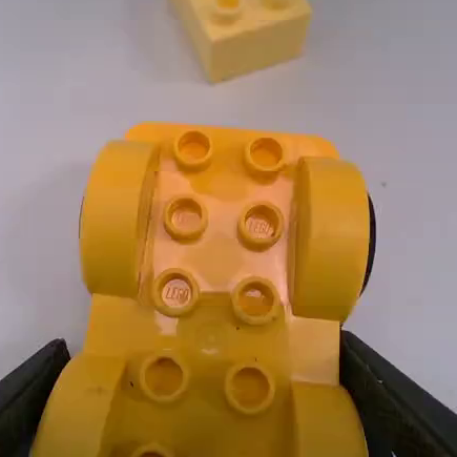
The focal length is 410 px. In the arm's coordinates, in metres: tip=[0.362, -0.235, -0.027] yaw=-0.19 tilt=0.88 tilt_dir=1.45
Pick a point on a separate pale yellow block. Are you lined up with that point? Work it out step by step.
Separate pale yellow block: pixel (239, 19)
Where the gripper would land if lowered vertically: (199, 357)
Error right in the picture ≈ 0.014 m
Error up in the picture ≈ 0.088 m
Picture right, in the arm's axes = (cos(yaw), sin(yaw)) = (cos(-0.19), sin(-0.19)) = (0.982, -0.189)
Picture up, in the arm's axes = (-sin(yaw), cos(yaw)) = (0.189, 0.982)
Move = error right × picture right + error up × picture up = 0.014 × (0.982, -0.189) + 0.088 × (0.189, 0.982) = (0.030, 0.084) m
New position = tip + move = (0.362, -0.235) + (0.030, 0.084) = (0.392, -0.151) m
Length of the move = √(0.030² + 0.084²) = 0.089 m
Lined up (within 0.02 m)? 0.089 ≥ 0.02, so no
